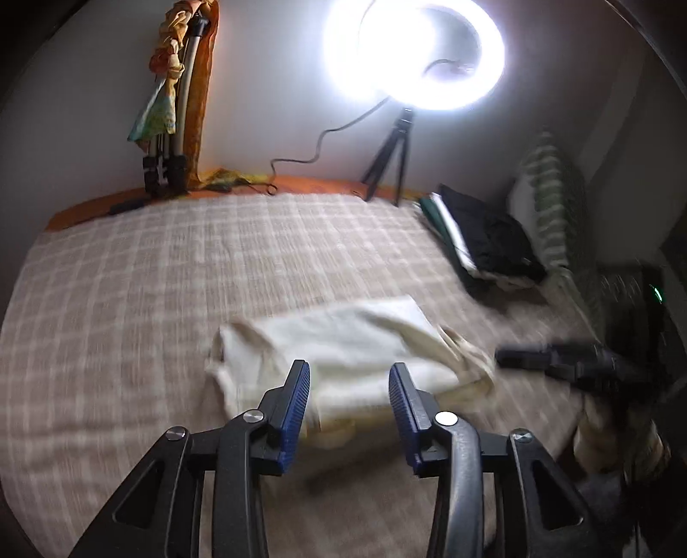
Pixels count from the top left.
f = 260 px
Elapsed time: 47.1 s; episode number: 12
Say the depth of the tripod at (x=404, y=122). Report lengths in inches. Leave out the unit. 16
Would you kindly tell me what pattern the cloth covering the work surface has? It has a checked pattern of pale lines on a brownish-grey background.
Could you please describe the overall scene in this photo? Two black gripper fingers with blue inner pads reach over a surface covered in checked cloth, where a piece of white fabric lies. A glowing ring light on a stand and a stack of dark and light folded fabric are further back. Another dark device is partly visible on the right, near what looks like a person's hand.
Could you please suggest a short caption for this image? Gripper reaching towards white fabric
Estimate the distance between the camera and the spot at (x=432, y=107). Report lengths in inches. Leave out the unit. 15
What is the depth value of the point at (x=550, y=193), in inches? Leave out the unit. 23
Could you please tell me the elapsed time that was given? 47.1 s
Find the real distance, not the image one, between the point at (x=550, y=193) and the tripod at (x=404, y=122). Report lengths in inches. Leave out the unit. 22
